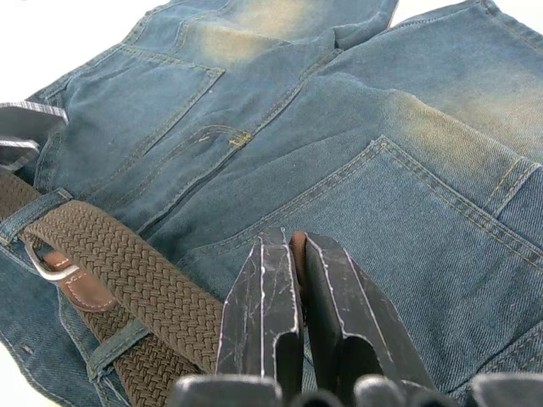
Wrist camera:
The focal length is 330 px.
pixel [110, 206] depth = 25.2 cm.
farther from lens, pixel [166, 360] or pixel [227, 188] = Pixel [227, 188].
depth to pixel [126, 259] = 18.8 cm.
distance from camera to pixel [43, 200] = 23.4 cm.
pixel [18, 244] depth from viewpoint = 21.3 cm.
camera range to pixel [433, 359] = 17.1 cm.
3D dist pixel [433, 359] to pixel [166, 360] = 13.6 cm.
pixel [227, 188] to pixel [43, 200] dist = 13.0 cm.
